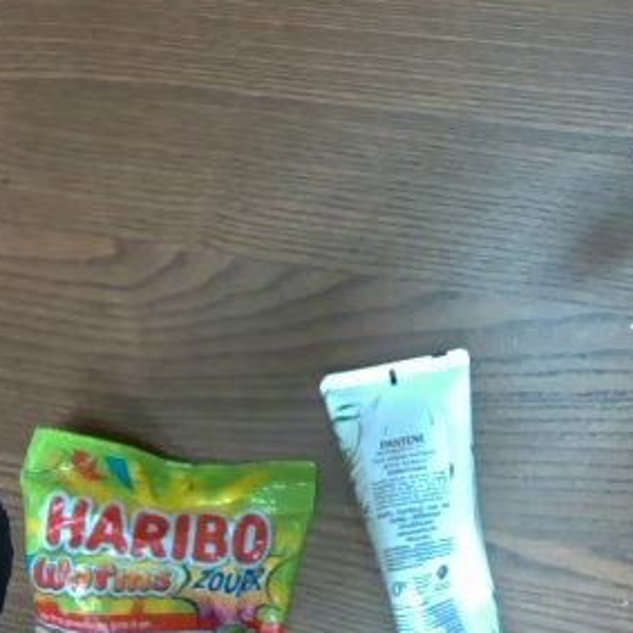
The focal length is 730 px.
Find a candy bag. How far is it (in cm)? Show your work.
Pixel: (162, 537)
Edges: (27, 549), (291, 584)
Span in pixels = sqrt((291 - 27)^2 + (584 - 549)^2) = 266 px
Actual span: about 12.7 cm
Distance from the camera = focal length * actual span / span in pixels = 730 * 12.7 / 266 = 34.9 cm
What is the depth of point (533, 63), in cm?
39.1
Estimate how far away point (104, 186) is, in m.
0.40
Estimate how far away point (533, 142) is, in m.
0.39
